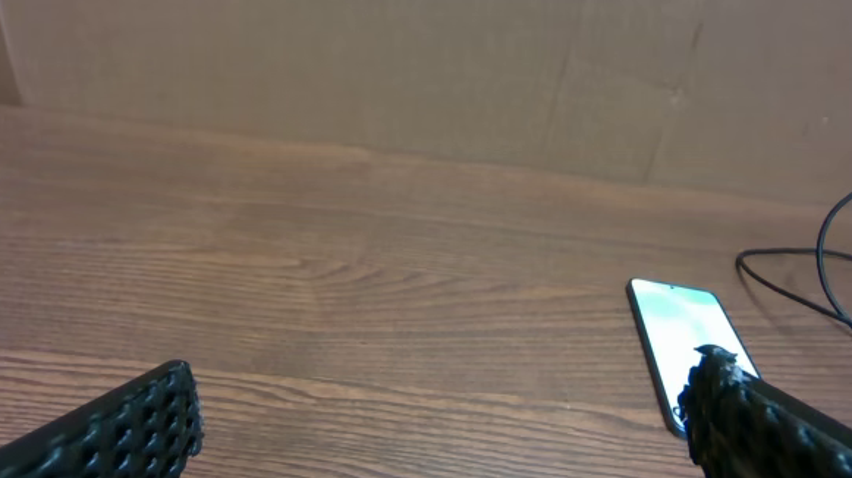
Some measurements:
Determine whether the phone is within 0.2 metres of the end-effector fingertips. no
